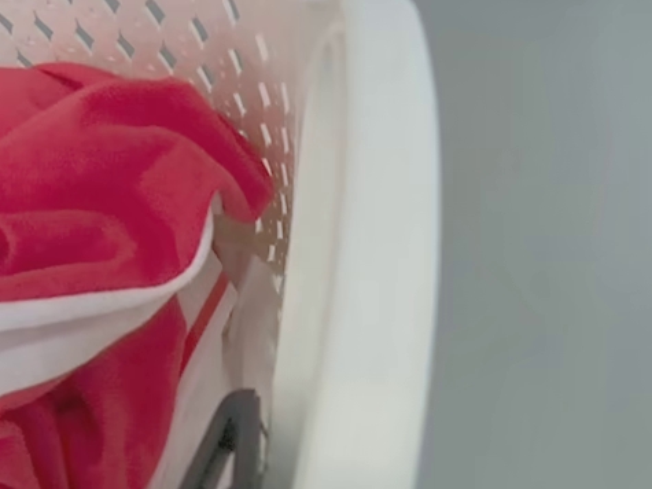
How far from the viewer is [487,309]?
24.5 centimetres

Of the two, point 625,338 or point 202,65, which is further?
point 625,338

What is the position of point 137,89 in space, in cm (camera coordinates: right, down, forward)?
(-4.1, -3.3, 15.2)

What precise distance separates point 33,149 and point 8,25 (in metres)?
0.06

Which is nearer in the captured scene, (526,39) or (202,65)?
(202,65)

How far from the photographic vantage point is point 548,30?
0.28m

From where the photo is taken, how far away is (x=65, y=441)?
144 mm

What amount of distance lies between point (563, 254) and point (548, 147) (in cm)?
4.2

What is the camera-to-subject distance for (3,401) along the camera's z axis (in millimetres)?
127

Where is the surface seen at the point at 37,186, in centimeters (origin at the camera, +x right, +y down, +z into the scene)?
(-6.0, -1.2, 14.0)

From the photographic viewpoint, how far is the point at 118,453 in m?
0.14

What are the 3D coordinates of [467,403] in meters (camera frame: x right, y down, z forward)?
(0.049, 0.055, 0.235)

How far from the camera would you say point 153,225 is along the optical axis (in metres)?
0.14

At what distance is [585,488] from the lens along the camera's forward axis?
215 millimetres

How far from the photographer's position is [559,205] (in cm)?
25.5

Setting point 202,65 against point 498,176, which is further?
point 498,176

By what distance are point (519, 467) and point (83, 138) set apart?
0.554 ft

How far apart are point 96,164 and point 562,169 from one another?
179 mm

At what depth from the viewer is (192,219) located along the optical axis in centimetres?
14.1

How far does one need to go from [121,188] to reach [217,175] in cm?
2.0

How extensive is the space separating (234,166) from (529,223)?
0.13 m
